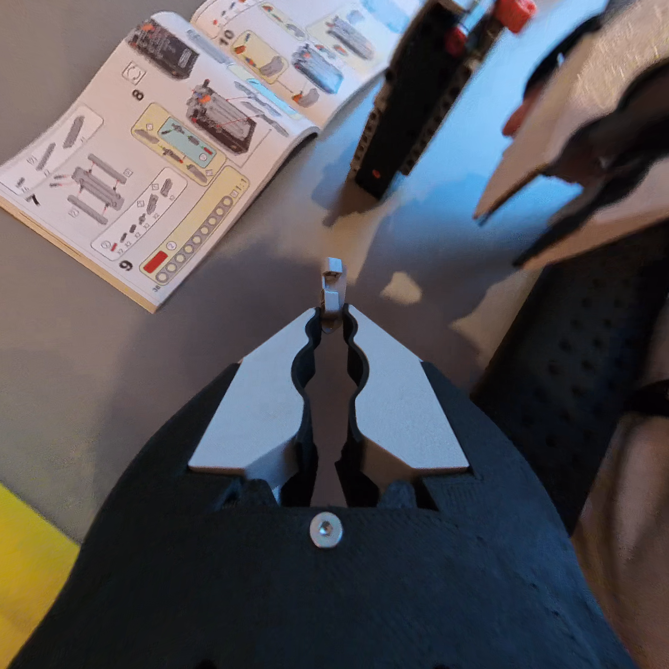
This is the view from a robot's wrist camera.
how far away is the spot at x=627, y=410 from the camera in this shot 22.3 cm
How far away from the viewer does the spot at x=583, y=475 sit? 19.1 cm
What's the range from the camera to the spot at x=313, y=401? 18.5 cm
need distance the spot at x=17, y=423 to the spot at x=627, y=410 41.1 cm
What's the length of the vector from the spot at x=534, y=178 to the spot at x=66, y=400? 25.0 cm
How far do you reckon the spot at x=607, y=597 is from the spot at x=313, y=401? 27.0 cm
